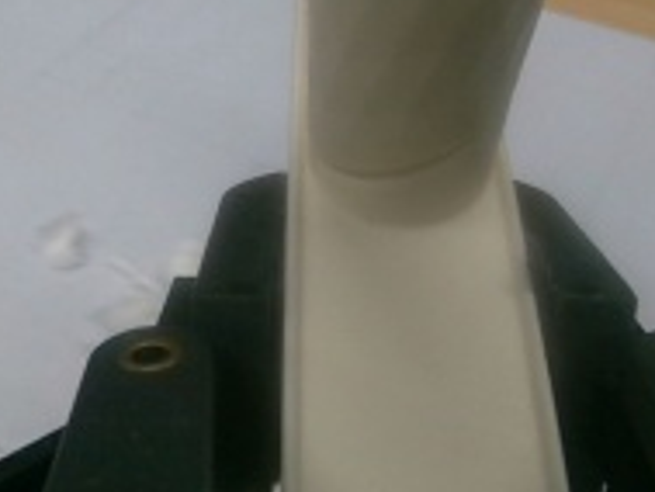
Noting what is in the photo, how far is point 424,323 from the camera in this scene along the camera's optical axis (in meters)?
0.082

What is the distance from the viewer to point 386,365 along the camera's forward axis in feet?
0.260

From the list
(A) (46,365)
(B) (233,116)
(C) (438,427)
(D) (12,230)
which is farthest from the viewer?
(B) (233,116)

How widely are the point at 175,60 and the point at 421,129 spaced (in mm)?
276

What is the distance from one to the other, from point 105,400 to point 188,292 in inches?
0.78

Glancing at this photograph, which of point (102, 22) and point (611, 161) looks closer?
point (611, 161)

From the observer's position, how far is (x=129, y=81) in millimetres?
331

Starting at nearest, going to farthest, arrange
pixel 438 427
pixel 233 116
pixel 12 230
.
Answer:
pixel 438 427, pixel 12 230, pixel 233 116

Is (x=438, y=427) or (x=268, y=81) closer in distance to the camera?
(x=438, y=427)

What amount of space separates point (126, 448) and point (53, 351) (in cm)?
19.8

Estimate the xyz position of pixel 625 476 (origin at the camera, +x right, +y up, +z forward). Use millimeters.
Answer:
(28, -22, 72)

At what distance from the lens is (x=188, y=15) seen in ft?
1.186

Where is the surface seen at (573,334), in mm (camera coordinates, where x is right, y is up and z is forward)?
(26, -9, 80)

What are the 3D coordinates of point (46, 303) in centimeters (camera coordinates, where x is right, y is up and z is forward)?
(-9.6, -1.9, 25.6)

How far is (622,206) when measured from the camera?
0.906ft

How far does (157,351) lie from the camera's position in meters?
0.074

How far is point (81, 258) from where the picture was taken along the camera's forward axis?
0.268 meters

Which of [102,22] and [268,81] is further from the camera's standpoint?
[102,22]

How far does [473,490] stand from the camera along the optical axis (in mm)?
71

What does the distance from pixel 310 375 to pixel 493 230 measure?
29mm

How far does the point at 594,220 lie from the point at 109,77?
213 millimetres

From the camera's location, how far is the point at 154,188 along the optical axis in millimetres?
288
